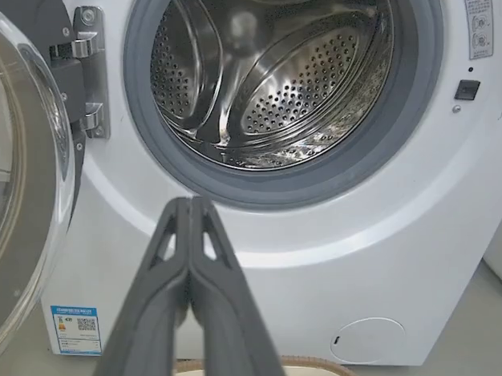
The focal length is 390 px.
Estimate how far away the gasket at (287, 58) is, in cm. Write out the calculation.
Real size: about 33.7 cm
Edges: (123, 58), (441, 58)
Size in pixels = 441 - 123 = 318 px
Distance = focal length * real size / size in pixels = 390 * 33.7 / 318 = 41.3 cm
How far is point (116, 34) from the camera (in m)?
0.404
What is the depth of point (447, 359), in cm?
68.2
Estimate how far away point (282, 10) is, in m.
0.698
